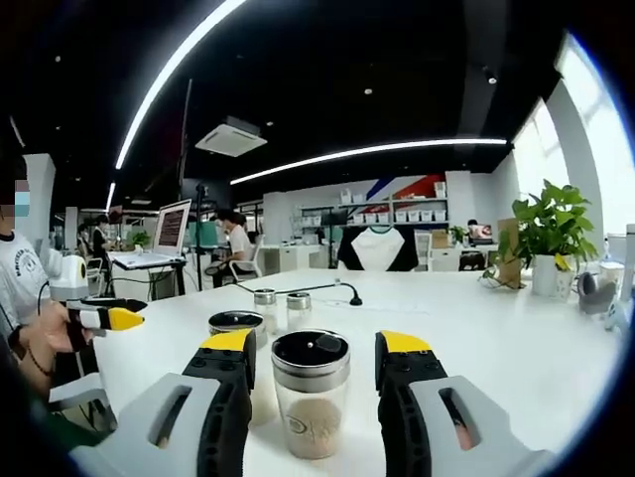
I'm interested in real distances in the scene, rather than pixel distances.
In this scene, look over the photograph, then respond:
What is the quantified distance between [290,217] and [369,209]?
222.5cm

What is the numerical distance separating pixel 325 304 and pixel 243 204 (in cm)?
583.7

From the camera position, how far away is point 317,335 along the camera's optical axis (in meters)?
0.142

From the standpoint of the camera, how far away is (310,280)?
3.045 feet

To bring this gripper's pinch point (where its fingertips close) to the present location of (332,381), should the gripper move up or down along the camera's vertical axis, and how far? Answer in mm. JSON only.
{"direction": "down", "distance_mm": 31}

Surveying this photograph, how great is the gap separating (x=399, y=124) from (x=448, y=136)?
111.7cm

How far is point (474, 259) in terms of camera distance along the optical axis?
2.518m

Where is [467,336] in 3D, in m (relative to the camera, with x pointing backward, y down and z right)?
(-0.289, 0.185, 0.292)

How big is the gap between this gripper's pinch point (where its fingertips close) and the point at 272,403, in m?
0.130

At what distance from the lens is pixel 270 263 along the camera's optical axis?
12.252ft

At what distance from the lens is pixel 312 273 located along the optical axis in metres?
1.111

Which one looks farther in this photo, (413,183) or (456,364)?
(413,183)

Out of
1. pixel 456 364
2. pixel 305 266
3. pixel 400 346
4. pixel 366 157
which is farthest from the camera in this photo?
pixel 366 157

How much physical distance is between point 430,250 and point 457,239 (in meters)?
0.646

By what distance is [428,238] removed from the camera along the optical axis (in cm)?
230.5

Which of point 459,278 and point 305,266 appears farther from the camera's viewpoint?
point 305,266

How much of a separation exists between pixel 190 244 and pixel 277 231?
3.821m

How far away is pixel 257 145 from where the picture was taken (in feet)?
10.360

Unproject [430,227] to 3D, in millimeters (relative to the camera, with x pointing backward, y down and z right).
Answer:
(-4317, -271, 2657)

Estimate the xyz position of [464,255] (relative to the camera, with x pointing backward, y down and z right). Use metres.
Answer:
(-2.582, 0.257, 2.270)

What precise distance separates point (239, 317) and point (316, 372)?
103mm

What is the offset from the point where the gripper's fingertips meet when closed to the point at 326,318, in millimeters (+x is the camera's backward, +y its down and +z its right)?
(-349, 135, 18)

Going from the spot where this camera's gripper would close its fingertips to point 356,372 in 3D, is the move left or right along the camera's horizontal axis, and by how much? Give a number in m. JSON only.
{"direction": "right", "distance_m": 0.049}

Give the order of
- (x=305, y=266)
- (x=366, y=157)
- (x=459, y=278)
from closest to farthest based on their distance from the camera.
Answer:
(x=459, y=278)
(x=305, y=266)
(x=366, y=157)

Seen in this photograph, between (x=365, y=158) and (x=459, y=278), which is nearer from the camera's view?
(x=459, y=278)

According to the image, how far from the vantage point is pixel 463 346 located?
0.261 metres

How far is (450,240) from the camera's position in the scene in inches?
100.17
